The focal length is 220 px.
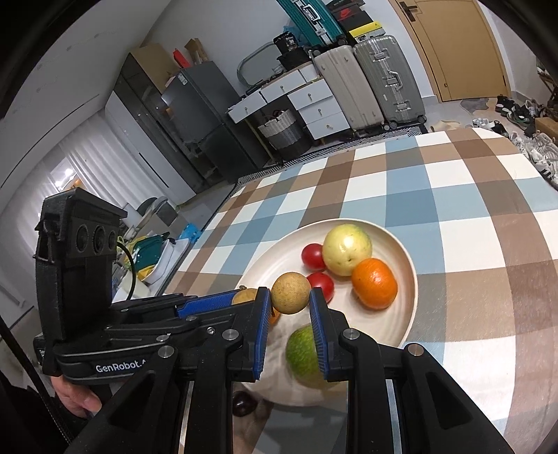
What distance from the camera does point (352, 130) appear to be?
1531 millimetres

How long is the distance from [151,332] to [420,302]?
19.7 cm

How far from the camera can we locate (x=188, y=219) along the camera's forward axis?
2.550m

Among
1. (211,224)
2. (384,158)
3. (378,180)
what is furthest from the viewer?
(211,224)

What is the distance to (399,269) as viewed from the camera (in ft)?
0.556

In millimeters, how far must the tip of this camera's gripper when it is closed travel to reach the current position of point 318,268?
98

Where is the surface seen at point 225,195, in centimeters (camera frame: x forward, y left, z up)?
(226.0, 70.1, 51.6)

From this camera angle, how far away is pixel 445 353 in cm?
11.1

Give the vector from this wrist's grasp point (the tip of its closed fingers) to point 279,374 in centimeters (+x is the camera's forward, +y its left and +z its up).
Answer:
(3.7, 1.0, -8.3)

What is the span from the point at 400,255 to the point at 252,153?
7.061 feet

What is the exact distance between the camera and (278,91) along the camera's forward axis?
4.714 ft

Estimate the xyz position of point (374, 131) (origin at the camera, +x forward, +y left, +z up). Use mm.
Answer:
(1431, -672, 864)

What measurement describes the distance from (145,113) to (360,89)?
257.4cm

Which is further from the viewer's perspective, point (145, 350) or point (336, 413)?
point (336, 413)

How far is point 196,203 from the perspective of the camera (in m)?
2.855

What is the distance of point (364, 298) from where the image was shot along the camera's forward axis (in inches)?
6.24

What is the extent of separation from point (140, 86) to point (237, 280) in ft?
9.709

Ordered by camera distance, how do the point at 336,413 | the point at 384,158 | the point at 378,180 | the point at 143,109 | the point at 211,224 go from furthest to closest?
1. the point at 143,109
2. the point at 211,224
3. the point at 384,158
4. the point at 378,180
5. the point at 336,413

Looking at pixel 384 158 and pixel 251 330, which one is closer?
pixel 251 330

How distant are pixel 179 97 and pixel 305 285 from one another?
7.912 feet

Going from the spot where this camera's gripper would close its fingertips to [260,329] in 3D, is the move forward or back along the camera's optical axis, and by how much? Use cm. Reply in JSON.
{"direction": "back", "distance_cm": 4.5}

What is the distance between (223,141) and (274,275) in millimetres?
2118

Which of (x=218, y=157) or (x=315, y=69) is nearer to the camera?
(x=315, y=69)

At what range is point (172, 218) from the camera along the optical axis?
1.684m

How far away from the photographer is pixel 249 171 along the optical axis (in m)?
2.186

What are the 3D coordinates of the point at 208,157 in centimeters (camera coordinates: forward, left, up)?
(238.8, 101.2, 104.5)

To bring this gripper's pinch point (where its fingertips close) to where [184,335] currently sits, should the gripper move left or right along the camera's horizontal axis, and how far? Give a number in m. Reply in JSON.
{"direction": "left", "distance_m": 0.057}
